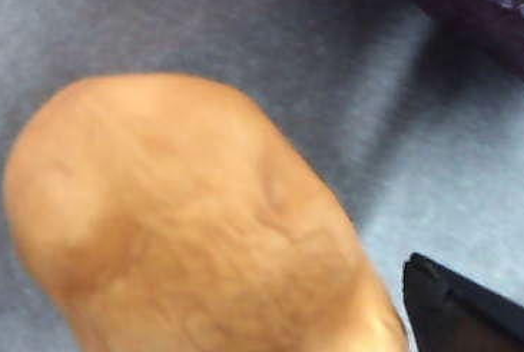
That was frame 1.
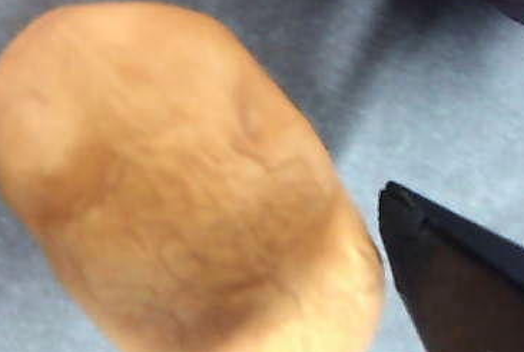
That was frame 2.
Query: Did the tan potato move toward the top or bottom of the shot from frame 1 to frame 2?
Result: Top
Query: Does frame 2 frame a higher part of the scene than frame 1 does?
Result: No
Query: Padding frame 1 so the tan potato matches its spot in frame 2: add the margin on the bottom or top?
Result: Bottom
